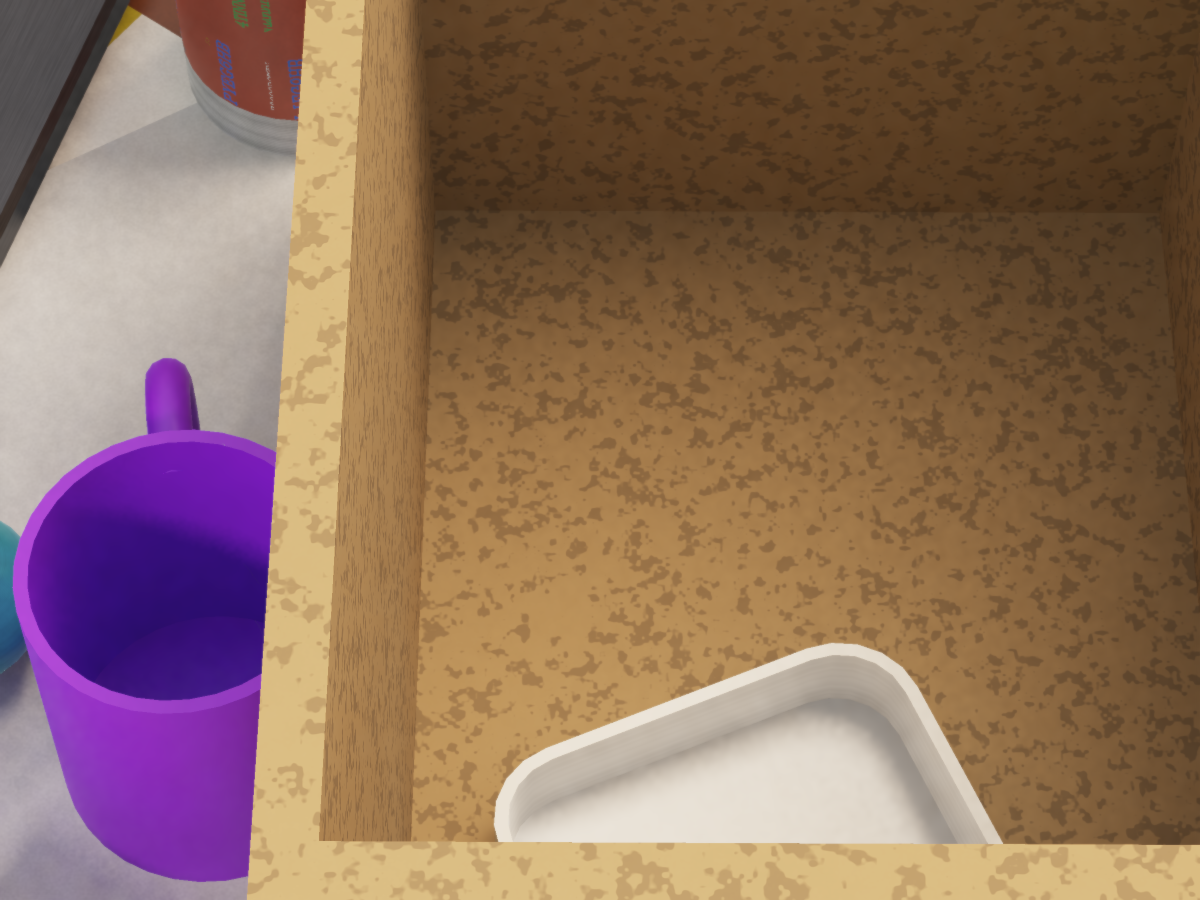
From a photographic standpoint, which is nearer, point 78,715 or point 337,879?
point 337,879

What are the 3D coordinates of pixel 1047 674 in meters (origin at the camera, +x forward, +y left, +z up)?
(0.791, -0.102, -0.051)

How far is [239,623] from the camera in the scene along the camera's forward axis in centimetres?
79.7

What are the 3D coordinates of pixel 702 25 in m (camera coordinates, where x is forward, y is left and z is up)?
(0.800, -0.024, 0.098)

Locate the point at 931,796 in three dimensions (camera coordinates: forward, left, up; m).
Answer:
(0.771, -0.074, -0.077)

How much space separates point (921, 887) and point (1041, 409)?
32.0 cm

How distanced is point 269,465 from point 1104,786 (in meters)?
0.200

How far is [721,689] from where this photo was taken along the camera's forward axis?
30.02 inches

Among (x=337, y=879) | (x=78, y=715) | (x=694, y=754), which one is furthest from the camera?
(x=694, y=754)

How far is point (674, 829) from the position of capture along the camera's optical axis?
766mm

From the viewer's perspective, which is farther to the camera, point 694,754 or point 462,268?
point 462,268

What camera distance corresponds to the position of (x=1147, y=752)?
0.780 m

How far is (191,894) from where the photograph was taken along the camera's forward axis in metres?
0.765

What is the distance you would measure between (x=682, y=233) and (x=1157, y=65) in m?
0.124

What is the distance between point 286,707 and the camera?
541 mm

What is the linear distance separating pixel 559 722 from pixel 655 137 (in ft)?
0.485

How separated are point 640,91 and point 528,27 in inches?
1.38

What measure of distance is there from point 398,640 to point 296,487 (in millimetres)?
162

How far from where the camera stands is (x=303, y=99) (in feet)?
1.985

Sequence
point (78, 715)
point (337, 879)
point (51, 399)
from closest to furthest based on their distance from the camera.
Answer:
point (337, 879), point (78, 715), point (51, 399)

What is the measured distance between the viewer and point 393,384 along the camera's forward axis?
70.1 cm

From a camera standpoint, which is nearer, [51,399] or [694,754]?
[694,754]

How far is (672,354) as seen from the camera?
838 millimetres
